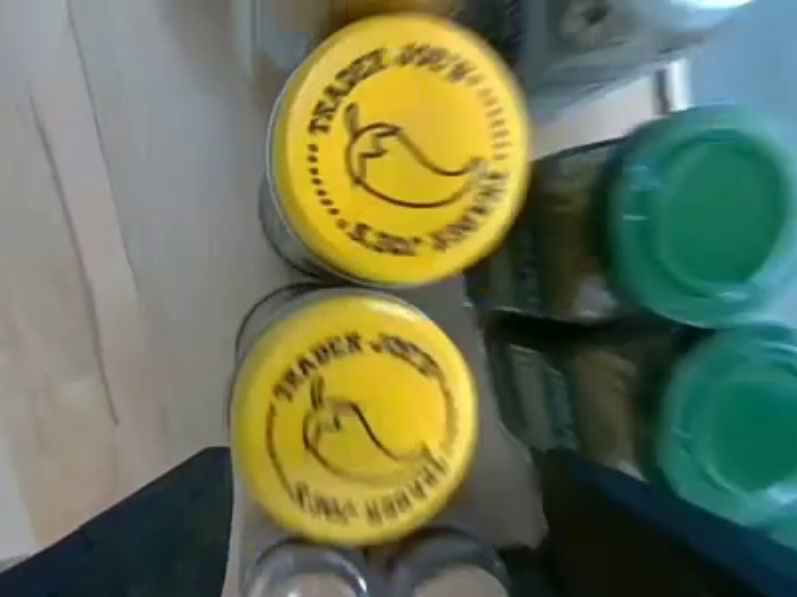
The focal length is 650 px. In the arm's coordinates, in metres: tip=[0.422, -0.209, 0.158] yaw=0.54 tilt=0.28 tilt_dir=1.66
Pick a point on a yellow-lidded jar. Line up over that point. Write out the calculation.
Yellow-lidded jar: pixel (355, 417)
Going straight down, the gripper lands at: (378, 455)
Gap right in the picture ≈ -0.005 m
Gap up in the picture ≈ 0.008 m
Picture right, in the arm's axes = (cos(yaw), sin(yaw)) = (cos(0.54), sin(0.54)) = (0.858, 0.514)
Picture up, in the arm's axes = (-sin(yaw), cos(yaw)) = (-0.514, 0.858)
Move = gap right * picture right + gap up * picture up = -0.005 * (0.858, 0.514) + 0.008 * (-0.514, 0.858) = (-0.008, 0.004) m
Goal = tip + move = (0.422, -0.209) + (-0.008, 0.004) = (0.414, -0.205) m
Distance to move = sqrt((-0.008)^2 + 0.004^2) = 0.009 m
Lined up to begin with (within 0.02 m)? 0.009 < 0.02, so yes
